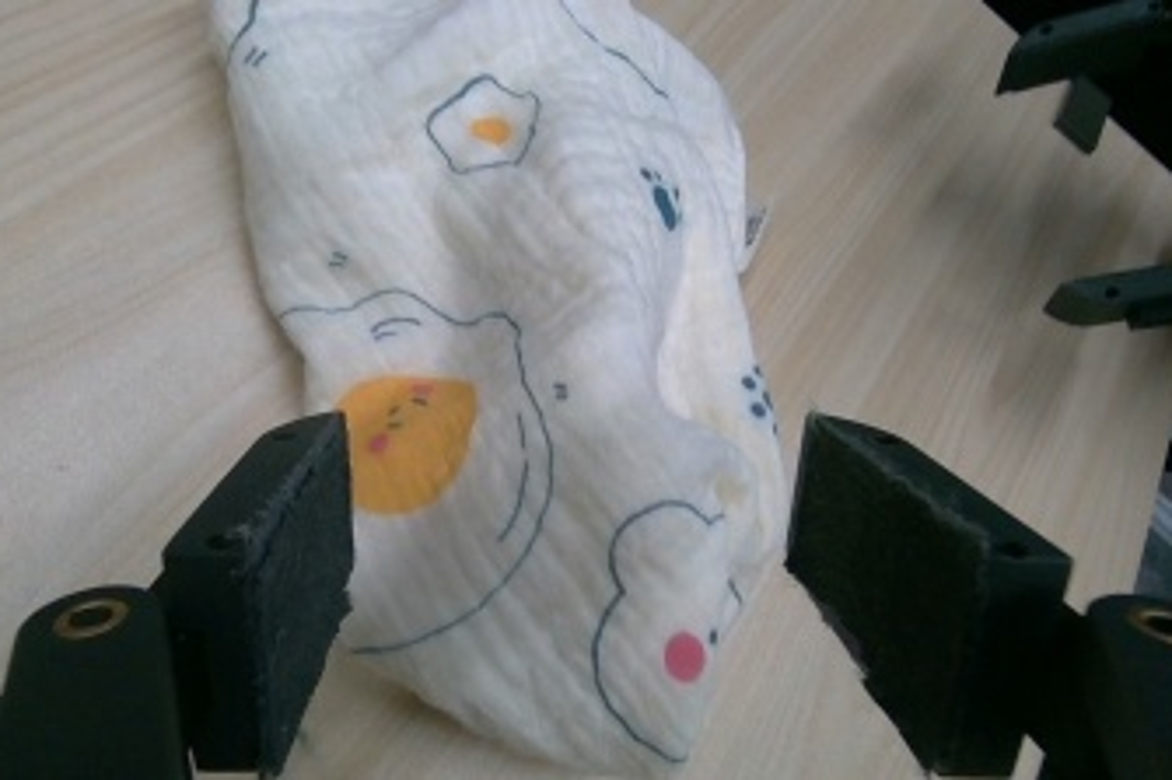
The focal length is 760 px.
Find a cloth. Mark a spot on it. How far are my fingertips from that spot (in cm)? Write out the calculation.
Where the fingertips would meet: pixel (572, 470), depth ≈ 11.4 cm
Cloth: pixel (495, 148), depth ≈ 17.5 cm
Forward = object depth - fingertip depth = 17.5 - 11.4 = 6.1 cm
Right of the fingertips ≈ -1.2 cm
Down from the fingertips ≈ -7.0 cm
Total distance = sqrt(forward^2 + right^2 + down^2) = sqrt(6.1^2 + (-1.2)^2 + (-7.0)^2) = 9.4 cm
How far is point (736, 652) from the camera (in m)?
0.183
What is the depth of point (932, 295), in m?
0.259
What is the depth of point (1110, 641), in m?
0.062
